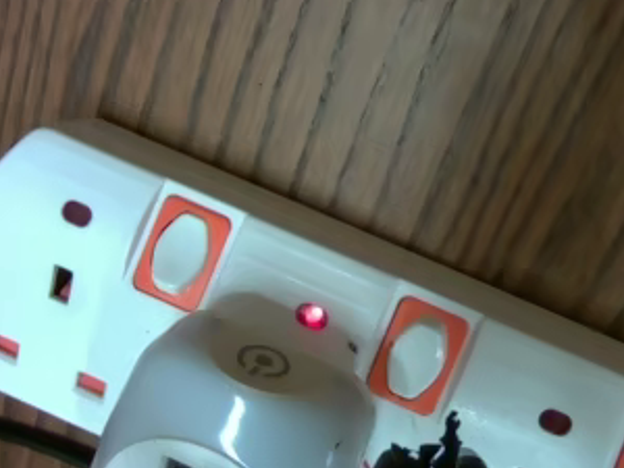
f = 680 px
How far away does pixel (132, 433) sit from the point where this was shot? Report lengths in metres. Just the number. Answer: 0.124
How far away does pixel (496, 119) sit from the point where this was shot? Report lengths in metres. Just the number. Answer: 0.142
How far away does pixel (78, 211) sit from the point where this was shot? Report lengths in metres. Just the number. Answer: 0.156
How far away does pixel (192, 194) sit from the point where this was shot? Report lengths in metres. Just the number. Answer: 0.151
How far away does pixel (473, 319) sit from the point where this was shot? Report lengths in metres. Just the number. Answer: 0.137
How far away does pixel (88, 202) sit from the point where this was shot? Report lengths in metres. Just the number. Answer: 0.155
